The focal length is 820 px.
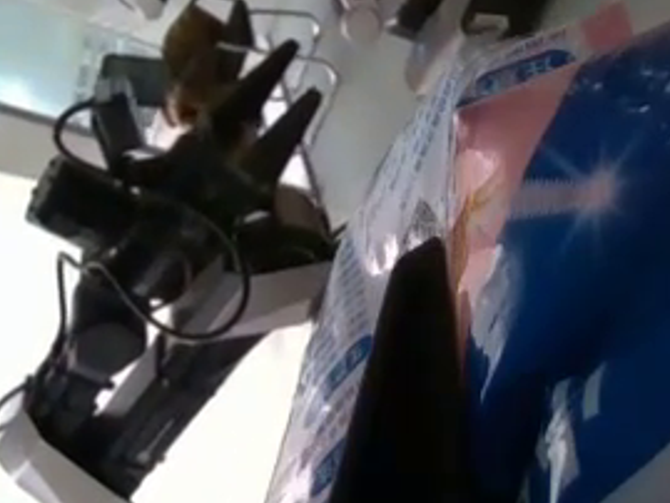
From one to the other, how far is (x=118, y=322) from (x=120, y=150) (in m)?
0.134

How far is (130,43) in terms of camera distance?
148.82 inches

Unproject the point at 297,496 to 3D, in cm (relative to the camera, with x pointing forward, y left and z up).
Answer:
(12.3, 0.6, -3.8)

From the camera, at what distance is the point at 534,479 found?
7.3 cm

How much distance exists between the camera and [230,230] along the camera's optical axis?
23.74 inches

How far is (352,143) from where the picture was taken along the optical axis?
3.107m

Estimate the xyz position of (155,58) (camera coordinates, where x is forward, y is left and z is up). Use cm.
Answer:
(368.8, 77.2, 83.3)

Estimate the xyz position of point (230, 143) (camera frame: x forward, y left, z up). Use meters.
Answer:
(0.603, 0.074, 0.077)

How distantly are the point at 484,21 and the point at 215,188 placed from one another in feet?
5.315

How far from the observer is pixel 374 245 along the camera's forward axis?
0.436 feet

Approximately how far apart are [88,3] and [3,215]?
1348 mm

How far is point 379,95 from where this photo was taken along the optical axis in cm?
294.8

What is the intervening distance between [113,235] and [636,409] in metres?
0.562

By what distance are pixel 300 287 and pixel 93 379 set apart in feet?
0.601

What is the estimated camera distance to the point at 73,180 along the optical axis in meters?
0.579

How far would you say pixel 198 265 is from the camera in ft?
1.992

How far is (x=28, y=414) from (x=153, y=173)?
0.781ft

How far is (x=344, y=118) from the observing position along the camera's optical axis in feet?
10.563
